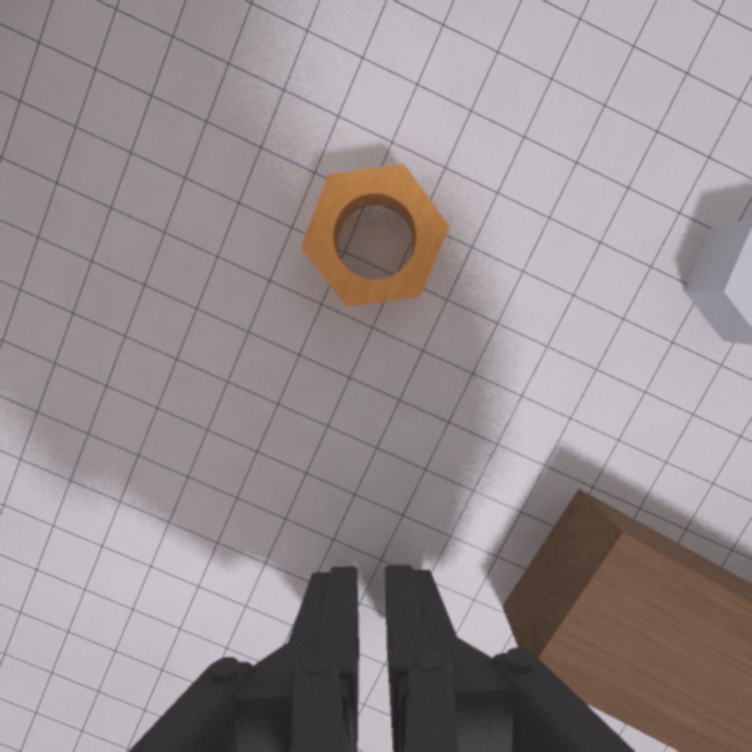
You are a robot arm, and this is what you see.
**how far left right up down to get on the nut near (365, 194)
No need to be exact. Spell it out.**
left: zero centimetres; up: nine centimetres

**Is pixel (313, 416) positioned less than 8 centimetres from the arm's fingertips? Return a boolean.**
true

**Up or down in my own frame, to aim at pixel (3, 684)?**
down

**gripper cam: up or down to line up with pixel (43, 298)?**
up

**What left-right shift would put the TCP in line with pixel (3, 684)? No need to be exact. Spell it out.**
left: nine centimetres

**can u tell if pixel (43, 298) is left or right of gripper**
left

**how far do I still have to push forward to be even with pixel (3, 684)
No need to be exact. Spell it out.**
one centimetre

